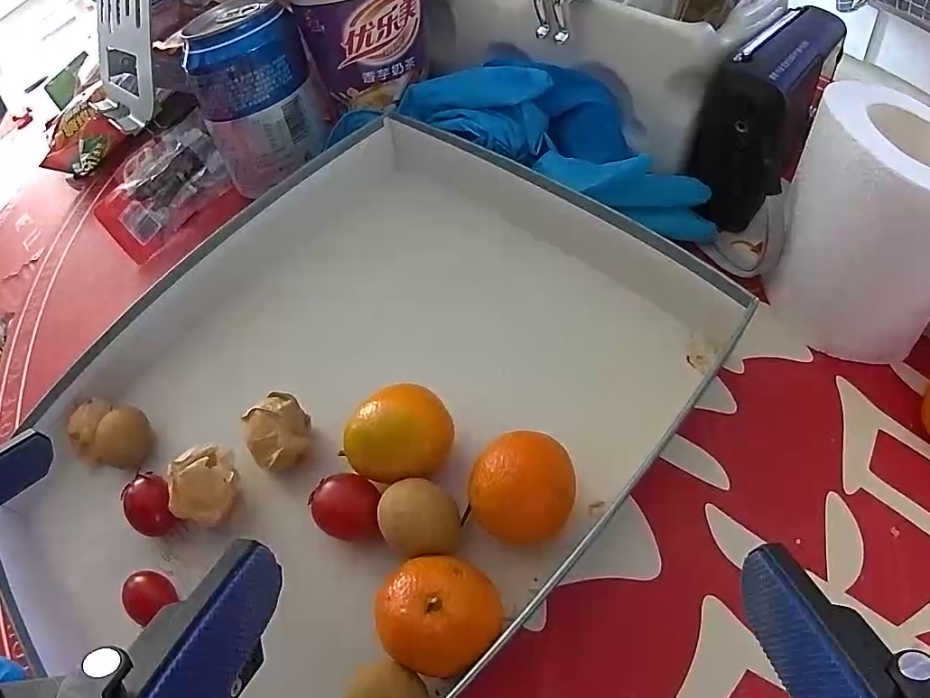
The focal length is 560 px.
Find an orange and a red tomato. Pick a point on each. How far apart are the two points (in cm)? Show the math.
Orange: at (437, 612), depth ≈ 14.4 cm
Red tomato: at (342, 502), depth ≈ 17.3 cm
Gap in the image plane ≈ 4.2 cm
Depth gap = 17.3 - 14.4 = 2.9 cm
Distance = √(gap in the image plane² + depth gap²) = √(4.2² + 2.9²) = 5.1 cm
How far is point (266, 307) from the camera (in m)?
0.244
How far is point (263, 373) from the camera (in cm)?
22.5
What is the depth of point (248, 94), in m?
0.228
